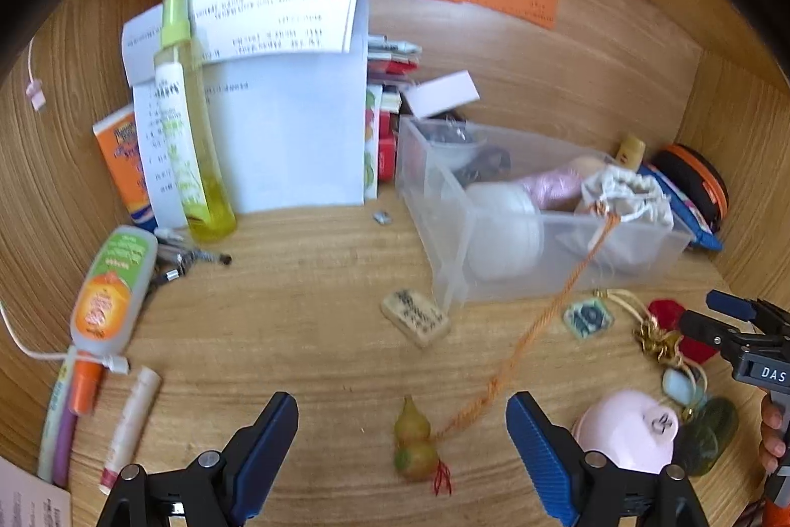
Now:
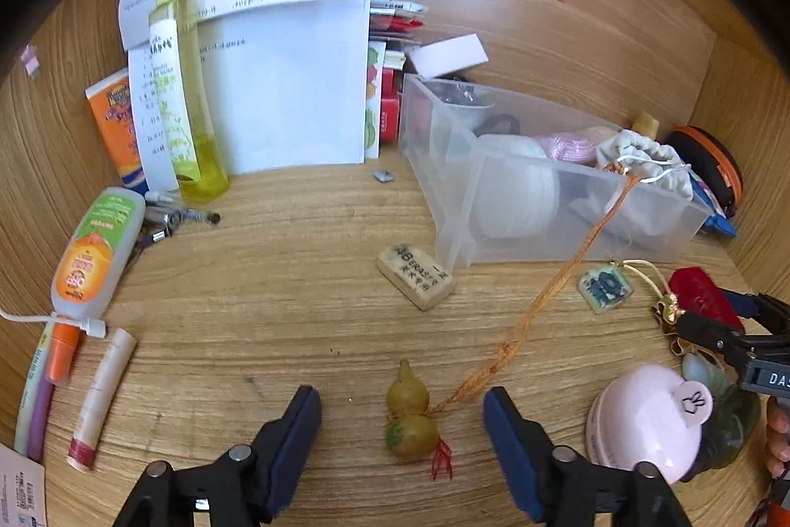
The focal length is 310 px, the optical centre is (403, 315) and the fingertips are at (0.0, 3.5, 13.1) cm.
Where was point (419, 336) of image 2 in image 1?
[420, 373]
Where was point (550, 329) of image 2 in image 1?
[537, 360]
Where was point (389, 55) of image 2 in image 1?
[386, 98]
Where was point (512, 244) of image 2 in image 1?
[502, 283]
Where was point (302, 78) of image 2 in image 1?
[304, 122]
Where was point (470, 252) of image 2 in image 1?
[464, 295]
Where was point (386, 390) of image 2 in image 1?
[393, 421]
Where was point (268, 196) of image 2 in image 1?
[276, 238]
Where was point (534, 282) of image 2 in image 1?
[523, 318]
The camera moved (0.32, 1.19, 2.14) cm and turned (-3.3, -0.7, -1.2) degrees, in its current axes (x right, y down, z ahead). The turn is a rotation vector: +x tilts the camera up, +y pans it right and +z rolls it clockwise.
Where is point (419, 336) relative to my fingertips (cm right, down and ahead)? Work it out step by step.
Match in image 1: (420, 373)
Lens distortion: small
Without the rotation = (420, 373) rotated by (3.3, 0.7, 1.2) degrees = (423, 355)
Shift in y = 355 - 336 = 19 px
Pixels from centre = 355 - 315 = 40 px
Depth = (focal length * move down - pixels from centre * move ahead) / shift = (310 * 1.19 - 40 * 2.14) / 19 = (368.9 - 85.6) / 19 = 283.3 / 19 = 14.9 cm
Right of the camera = (x - centre x) * depth / focal length = (419 - 403) * 14.9 / 310 = 0.8 cm
Down from the camera = (y - centre y) * depth / focal length = (336 - 315) * 14.9 / 310 = 1.0 cm
From the fingertips = (right, down, depth) - fingertips = (0.8, 1.0, 14.9) - (0.0, 3.5, 13.1) = (0.8, -2.5, 1.8) cm
Between the fingers? no
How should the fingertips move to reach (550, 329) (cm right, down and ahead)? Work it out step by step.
Match in image 1: (537, 360)
Lens distortion: too large to triangulate
Depth: about 15.7 cm
Right of the camera: about 8.1 cm
Down from the camera: about 0.8 cm
From the fingertips = (right, down, depth) - fingertips = (8.1, 0.8, 15.7) - (0.0, 3.5, 13.1) = (8.1, -2.7, 2.6) cm
Between the fingers? no
